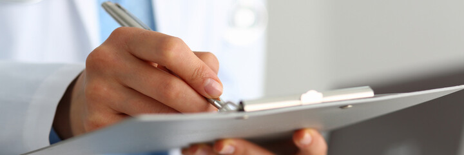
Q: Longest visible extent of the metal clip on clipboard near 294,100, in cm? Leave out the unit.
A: 11.8
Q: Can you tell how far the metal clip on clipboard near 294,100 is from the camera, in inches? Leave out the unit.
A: 18.8
